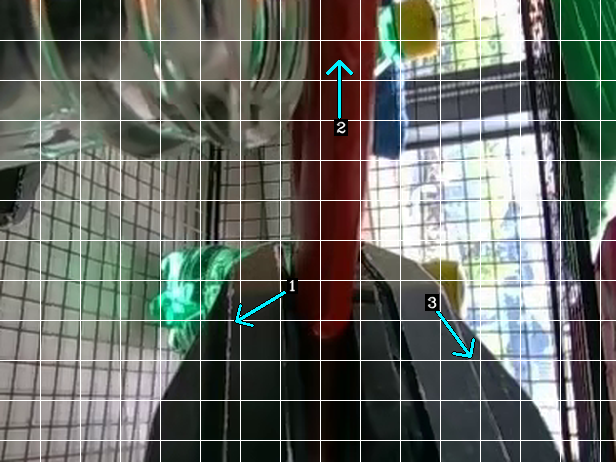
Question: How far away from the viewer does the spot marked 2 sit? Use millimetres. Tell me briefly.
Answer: 58 mm.

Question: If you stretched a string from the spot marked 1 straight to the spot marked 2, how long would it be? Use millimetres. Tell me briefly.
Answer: About 30 mm apart.

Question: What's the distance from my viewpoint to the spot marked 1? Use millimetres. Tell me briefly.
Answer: 70 mm.

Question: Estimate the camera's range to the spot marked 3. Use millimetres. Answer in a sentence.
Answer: The camera is 69 mm from the spot marked 3.

